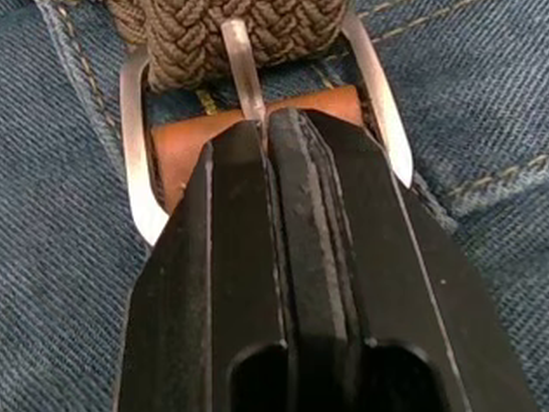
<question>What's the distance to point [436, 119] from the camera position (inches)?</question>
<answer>4.3 inches.</answer>
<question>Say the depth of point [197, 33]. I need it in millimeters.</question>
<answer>95 millimeters.</answer>
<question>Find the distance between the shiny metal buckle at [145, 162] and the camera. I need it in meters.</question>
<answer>0.094 meters.</answer>
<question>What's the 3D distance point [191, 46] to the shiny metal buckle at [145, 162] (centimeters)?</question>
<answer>1.8 centimeters.</answer>
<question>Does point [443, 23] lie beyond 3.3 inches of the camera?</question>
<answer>Yes.</answer>
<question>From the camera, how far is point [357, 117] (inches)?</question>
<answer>3.8 inches.</answer>
